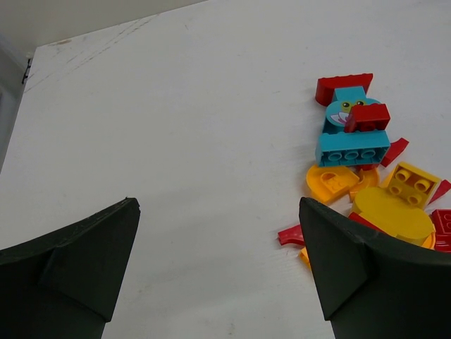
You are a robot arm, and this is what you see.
Is the red block @ <371, 116> less than 100 mm from the gripper's fingertips? Write 1 for yes and 0 for no.
0
Figure out the distance from the fingertips to the teal face block @ <342, 148>. [millimeters]
about 165 mm
In the photo, does the small translucent red lego @ <398, 146> appear to the left of the hand? Write 1 for yes and 0 for no.
0
Along the approach vector, what's the offset from the TCP to the small translucent red lego @ <398, 146>, in millimeters?
about 122 mm
